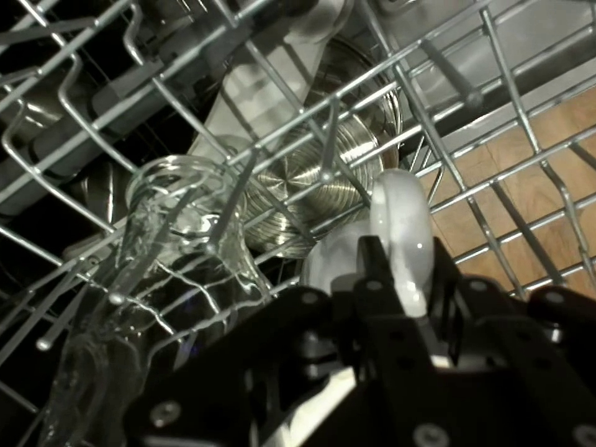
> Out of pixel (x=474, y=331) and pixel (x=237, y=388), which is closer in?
It looks like pixel (x=237, y=388) is nearer.
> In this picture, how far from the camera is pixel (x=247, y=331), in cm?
Around 10.8 cm.
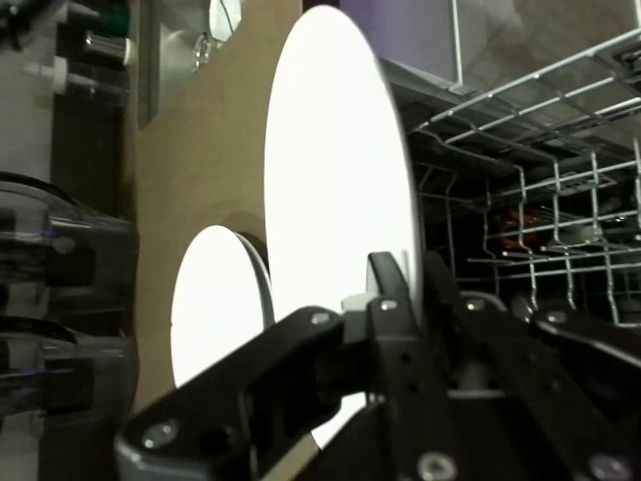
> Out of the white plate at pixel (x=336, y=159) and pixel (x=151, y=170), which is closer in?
It looks like the white plate at pixel (x=336, y=159) is nearer.
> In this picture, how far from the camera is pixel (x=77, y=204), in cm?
Around 72.5 cm.
